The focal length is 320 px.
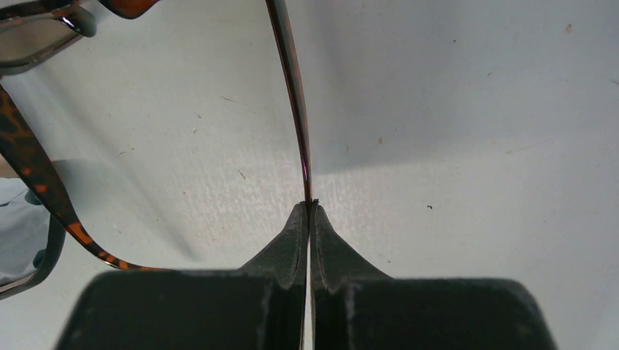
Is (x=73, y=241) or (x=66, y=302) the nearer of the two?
(x=73, y=241)

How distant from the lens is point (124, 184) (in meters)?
0.186

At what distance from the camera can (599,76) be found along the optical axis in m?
0.131

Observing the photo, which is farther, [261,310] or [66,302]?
[66,302]

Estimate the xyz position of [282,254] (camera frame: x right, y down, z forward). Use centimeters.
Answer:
(-0.8, 2.2, 8.7)

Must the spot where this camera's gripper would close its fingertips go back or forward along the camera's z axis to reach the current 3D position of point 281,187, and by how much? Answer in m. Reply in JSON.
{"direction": "forward", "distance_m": 0.024}

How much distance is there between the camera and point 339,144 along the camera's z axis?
0.159 metres

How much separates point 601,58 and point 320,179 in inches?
5.17

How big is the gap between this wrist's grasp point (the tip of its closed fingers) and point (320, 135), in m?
0.038

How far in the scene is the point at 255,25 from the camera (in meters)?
0.138

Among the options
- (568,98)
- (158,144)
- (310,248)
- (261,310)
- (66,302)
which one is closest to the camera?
(261,310)

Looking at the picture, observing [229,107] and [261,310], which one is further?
[229,107]

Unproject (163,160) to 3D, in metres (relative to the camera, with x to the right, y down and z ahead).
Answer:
(-0.083, -0.008, 0.176)

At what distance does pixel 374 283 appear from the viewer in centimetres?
3.3

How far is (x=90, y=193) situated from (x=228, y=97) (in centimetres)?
11.5

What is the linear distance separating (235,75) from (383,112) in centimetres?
7.3

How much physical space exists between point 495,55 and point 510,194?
70 millimetres

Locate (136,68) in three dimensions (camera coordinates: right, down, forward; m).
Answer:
(-0.086, -0.053, 0.154)

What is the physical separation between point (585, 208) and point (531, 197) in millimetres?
27

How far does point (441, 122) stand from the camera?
14.7 cm

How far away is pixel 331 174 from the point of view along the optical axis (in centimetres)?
16.7

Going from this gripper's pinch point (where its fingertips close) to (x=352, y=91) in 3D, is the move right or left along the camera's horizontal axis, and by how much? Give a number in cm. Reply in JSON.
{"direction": "right", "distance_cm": 2.0}

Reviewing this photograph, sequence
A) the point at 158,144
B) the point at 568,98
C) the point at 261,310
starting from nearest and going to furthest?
the point at 261,310
the point at 568,98
the point at 158,144

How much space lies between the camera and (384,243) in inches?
7.16

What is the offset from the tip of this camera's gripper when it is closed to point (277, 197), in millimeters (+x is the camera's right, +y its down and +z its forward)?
(-18, -4, 28)

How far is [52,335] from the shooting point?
26.8 centimetres

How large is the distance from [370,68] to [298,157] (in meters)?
0.056
